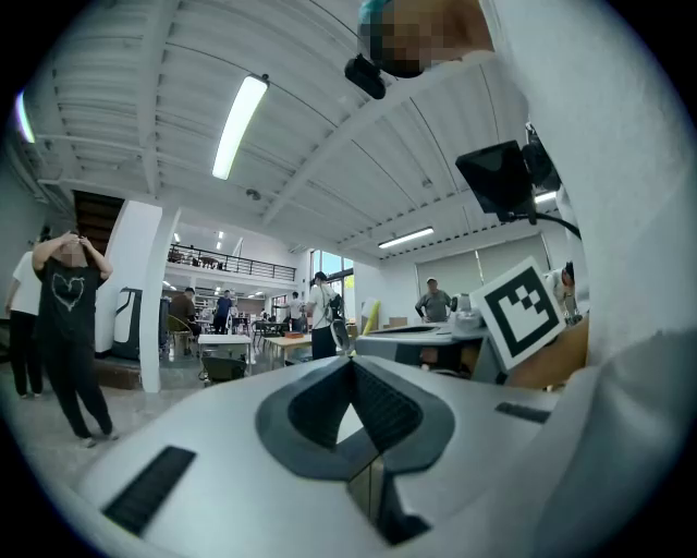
Guess how far the spot at pixel (431, 403) is from the lens. (in millimetres) Number only.
Answer: 57
Depth to the spot at pixel (411, 401), please. (in millimetres) Number only.
Answer: 61
Give the depth of the spot at pixel (419, 412) relative to the camera. (in millimetres) Number only.
Answer: 55
